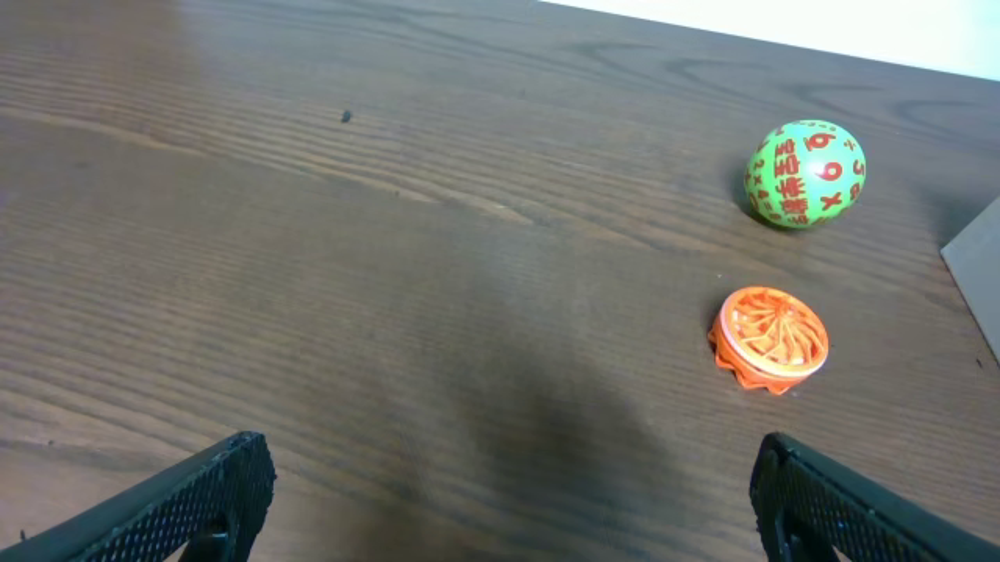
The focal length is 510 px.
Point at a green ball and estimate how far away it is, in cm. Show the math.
Location: (803, 178)
Opposite edges: (804, 120), (804, 227)
Size in the image = 227 − 120 = 107 px
Physical size ≈ 6.3 cm
Distance from the camera = focal length × physical size ÷ size in the image = 510 × 6.3 ÷ 107 = 30.0 cm
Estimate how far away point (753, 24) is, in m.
0.525
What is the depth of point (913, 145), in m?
0.416
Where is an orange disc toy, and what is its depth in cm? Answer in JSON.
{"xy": [769, 337], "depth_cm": 24.2}
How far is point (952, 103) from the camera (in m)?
0.470
